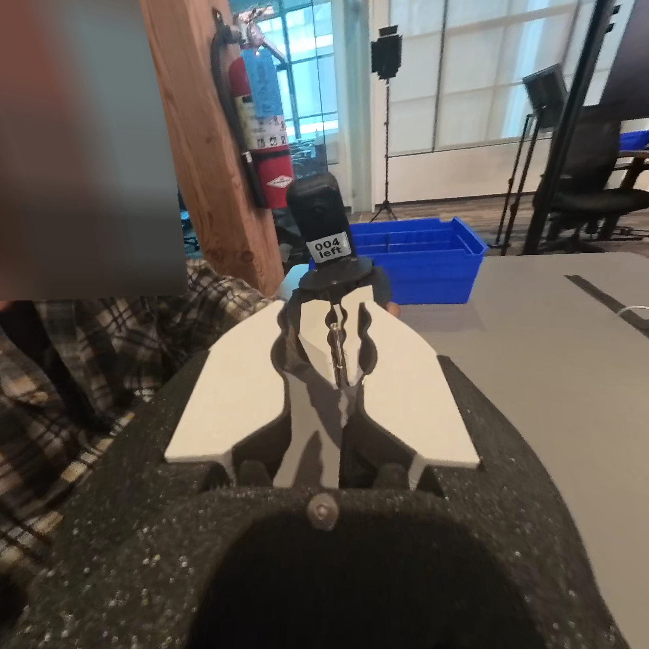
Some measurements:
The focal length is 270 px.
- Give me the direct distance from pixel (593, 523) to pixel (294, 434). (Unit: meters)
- ~0.257 metres
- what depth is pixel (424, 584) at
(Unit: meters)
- ~0.041 metres
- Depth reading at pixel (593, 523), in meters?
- ~0.207 metres
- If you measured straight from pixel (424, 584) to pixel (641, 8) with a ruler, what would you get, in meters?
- ~4.528 metres
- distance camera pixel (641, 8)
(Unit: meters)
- ~2.358 metres
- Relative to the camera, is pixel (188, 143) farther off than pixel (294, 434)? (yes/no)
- Yes
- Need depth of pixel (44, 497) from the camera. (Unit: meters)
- ~0.254 metres
